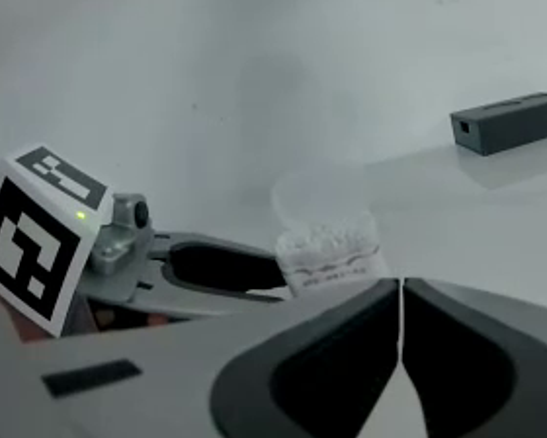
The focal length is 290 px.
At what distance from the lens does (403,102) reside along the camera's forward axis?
52.2 cm

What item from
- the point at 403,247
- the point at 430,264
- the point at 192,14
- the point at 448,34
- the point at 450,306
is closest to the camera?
the point at 450,306

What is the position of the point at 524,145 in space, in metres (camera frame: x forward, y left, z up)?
(0.366, -0.416, 0.104)

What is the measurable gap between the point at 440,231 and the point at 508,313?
0.234 metres

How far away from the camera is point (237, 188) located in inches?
26.73

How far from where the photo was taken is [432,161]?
18.43 inches

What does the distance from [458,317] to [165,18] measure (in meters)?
0.736

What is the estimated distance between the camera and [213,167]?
673 millimetres

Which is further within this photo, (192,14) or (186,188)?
(186,188)

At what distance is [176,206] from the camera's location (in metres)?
0.732

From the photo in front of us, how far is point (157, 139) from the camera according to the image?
68.4 centimetres

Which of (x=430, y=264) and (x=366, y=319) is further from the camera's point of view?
(x=430, y=264)

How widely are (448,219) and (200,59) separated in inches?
22.52

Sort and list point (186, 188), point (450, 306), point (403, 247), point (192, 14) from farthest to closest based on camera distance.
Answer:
point (186, 188) > point (192, 14) > point (403, 247) > point (450, 306)

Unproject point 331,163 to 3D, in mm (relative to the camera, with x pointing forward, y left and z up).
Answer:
(609, -116, 113)

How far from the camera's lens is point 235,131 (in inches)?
24.85

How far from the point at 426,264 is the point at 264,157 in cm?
45.9

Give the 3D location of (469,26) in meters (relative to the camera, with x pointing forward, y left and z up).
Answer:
(0.419, -0.379, 0.388)

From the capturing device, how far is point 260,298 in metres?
0.189

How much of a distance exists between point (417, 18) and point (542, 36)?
31.5 centimetres

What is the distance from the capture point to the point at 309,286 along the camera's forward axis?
8.02 inches

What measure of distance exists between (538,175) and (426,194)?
0.510 feet

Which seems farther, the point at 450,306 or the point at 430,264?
the point at 430,264
